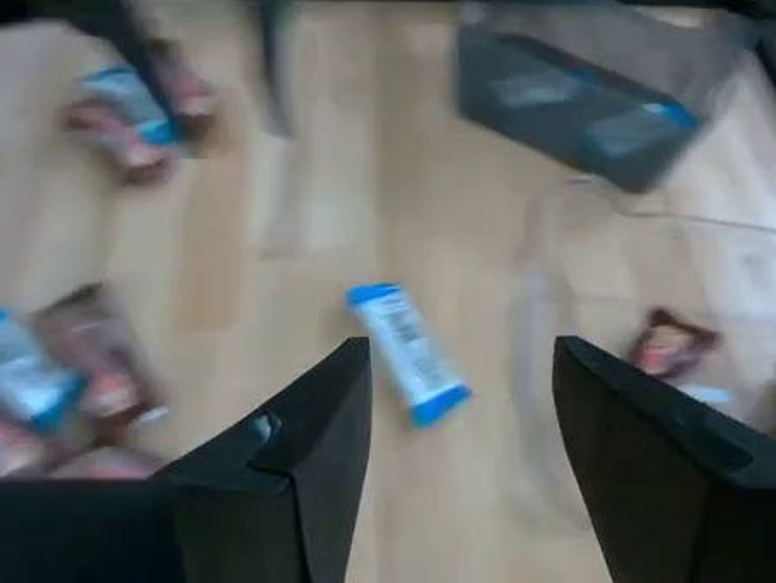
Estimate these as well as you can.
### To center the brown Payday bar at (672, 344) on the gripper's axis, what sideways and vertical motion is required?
You'd move 0.135 m to the right and 0.099 m down.

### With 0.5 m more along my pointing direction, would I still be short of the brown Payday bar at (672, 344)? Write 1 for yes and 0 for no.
0

